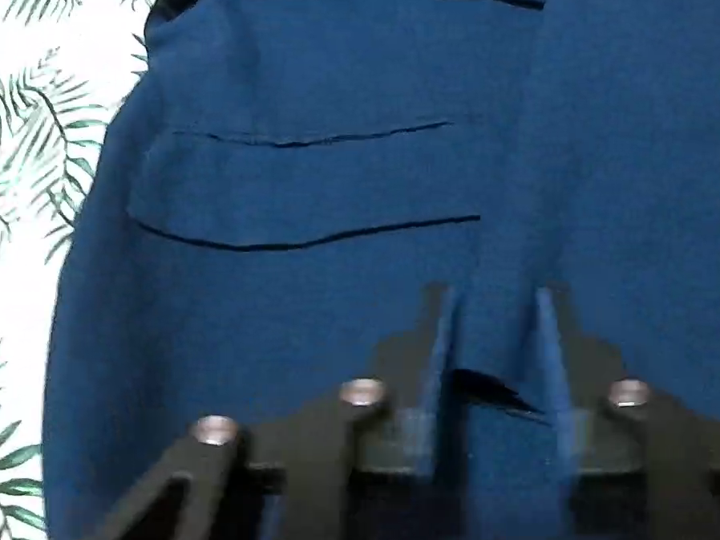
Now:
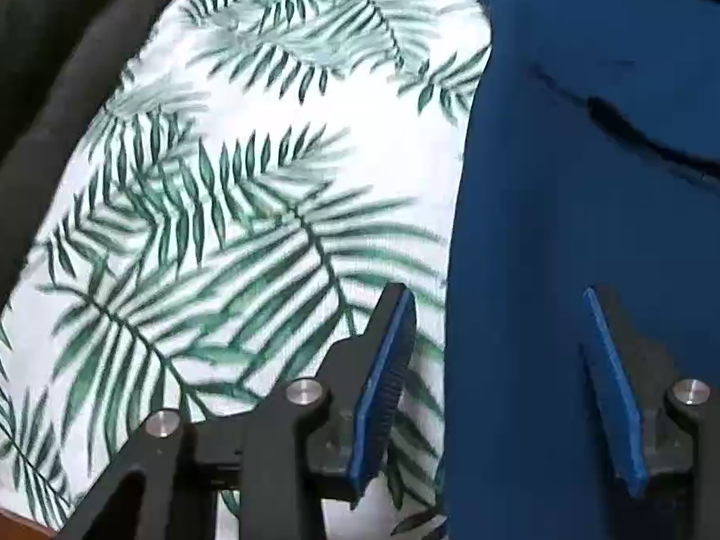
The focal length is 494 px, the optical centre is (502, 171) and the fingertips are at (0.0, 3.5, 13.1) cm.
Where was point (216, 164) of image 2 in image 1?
out of view
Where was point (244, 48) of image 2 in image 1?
out of view
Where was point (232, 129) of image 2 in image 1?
out of view
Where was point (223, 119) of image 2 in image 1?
out of view
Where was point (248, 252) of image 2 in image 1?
out of view
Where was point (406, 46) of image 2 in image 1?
[71, 170]
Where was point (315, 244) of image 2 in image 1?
out of view
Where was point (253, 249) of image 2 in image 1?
out of view
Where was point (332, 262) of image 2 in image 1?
[6, 518]
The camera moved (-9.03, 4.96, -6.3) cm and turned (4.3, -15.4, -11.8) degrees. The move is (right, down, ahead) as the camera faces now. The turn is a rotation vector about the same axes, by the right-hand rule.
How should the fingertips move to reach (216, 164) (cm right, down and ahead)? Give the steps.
In image 1: out of view, so can't triangulate
Depth by eye ≈ 19.2 cm
Right of the camera ≈ -12.6 cm
Down from the camera ≈ -0.3 cm
Offset = (right, down, depth) − fingertips = (-12.6, -0.3, 19.2) − (0.0, 3.5, 13.1) = (-12.6, -3.8, 6.1) cm
Would closing now pinch that exact spot? no
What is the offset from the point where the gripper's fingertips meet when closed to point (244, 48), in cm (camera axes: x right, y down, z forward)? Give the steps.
In image 1: out of view, so can't triangulate
Depth by eye ≈ 26.2 cm
Right of the camera ≈ -15.5 cm
Down from the camera ≈ -7.4 cm
Offset = (right, down, depth) − fingertips = (-15.5, -7.4, 26.2) − (0.0, 3.5, 13.1) = (-15.5, -10.9, 13.1) cm
Would closing now pinch that exact spot? no
